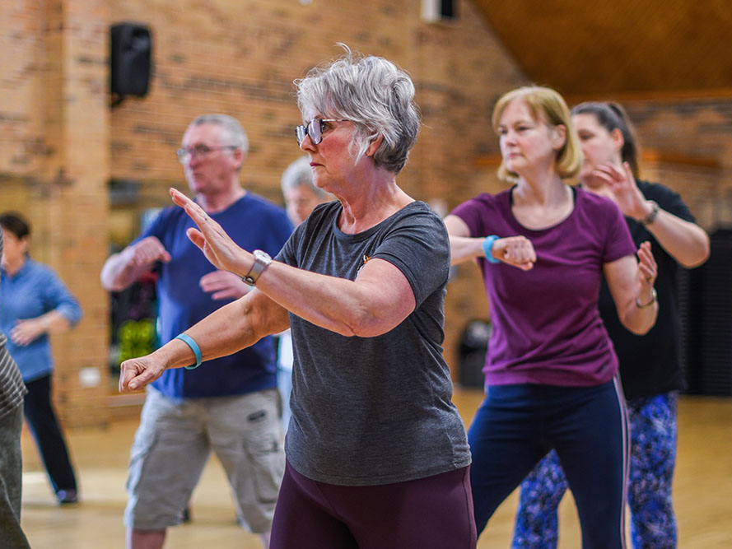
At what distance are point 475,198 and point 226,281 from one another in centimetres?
84

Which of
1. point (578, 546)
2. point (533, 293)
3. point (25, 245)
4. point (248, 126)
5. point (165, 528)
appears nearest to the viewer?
point (533, 293)

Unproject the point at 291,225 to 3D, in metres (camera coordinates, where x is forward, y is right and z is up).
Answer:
(4.09, -0.28, 0.18)

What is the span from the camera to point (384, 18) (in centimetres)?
1250

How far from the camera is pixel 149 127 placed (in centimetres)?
1009

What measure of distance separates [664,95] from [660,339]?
10.2 m

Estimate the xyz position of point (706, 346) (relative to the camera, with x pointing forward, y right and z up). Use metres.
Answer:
(11.53, 3.57, -0.75)

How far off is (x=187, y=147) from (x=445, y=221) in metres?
1.24

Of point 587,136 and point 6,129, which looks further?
point 6,129

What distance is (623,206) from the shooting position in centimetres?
350

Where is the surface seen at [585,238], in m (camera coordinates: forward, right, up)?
(3.17, 0.63, 0.10)

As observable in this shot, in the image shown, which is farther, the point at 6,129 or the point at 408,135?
the point at 6,129

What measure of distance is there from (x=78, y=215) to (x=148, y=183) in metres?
0.82

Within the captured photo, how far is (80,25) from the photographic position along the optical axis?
359 inches

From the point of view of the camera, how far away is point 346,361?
6.99 ft

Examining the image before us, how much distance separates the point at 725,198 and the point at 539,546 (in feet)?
33.0

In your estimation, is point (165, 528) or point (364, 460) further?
point (165, 528)

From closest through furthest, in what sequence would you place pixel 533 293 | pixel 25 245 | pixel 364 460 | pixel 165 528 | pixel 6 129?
pixel 364 460, pixel 533 293, pixel 165 528, pixel 25 245, pixel 6 129

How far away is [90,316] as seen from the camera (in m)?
9.30

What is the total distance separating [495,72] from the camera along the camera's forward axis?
13.7m

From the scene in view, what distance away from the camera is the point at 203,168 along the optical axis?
4008mm

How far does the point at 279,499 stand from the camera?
2.29 meters

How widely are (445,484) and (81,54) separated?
773cm
